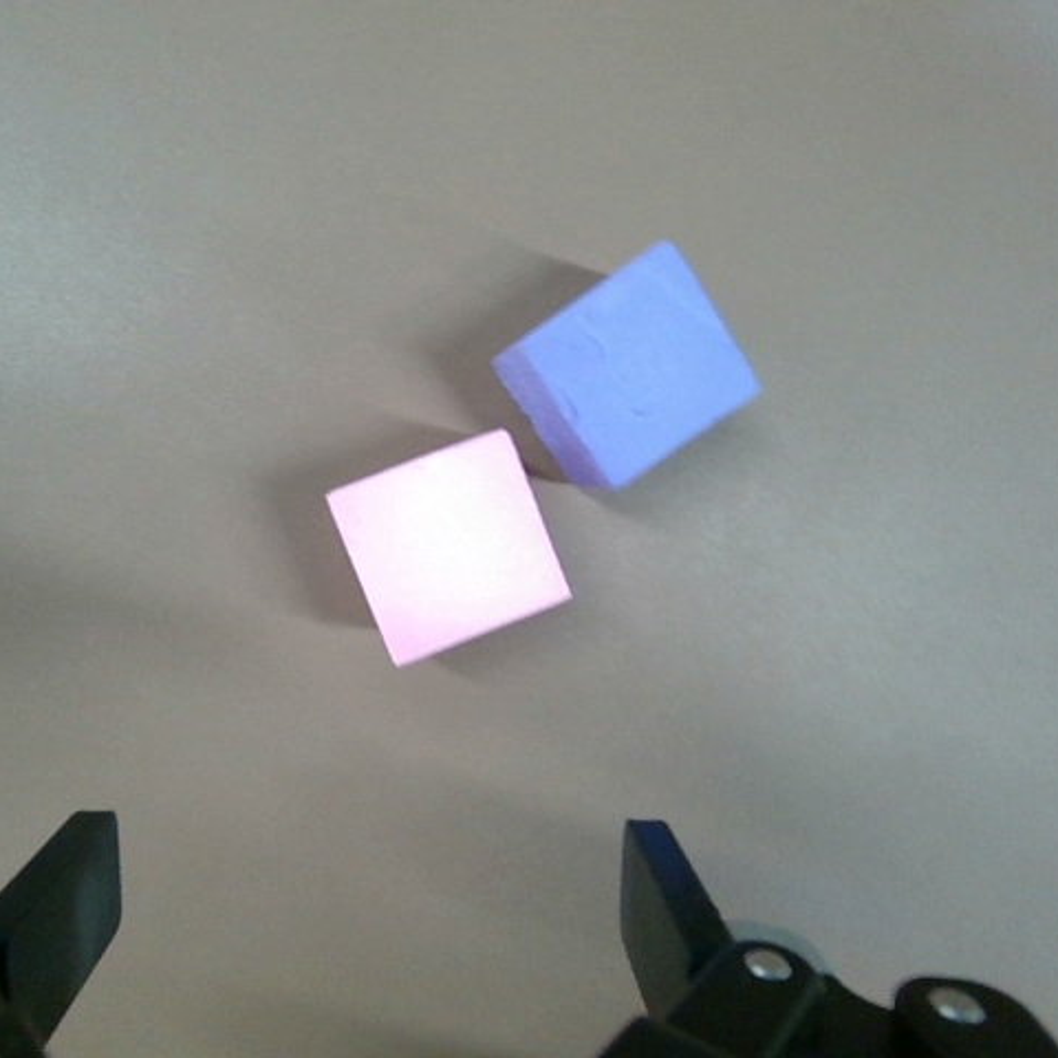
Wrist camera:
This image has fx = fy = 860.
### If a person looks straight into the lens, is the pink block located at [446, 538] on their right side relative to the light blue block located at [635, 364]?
yes

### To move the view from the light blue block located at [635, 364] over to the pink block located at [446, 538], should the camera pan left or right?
left

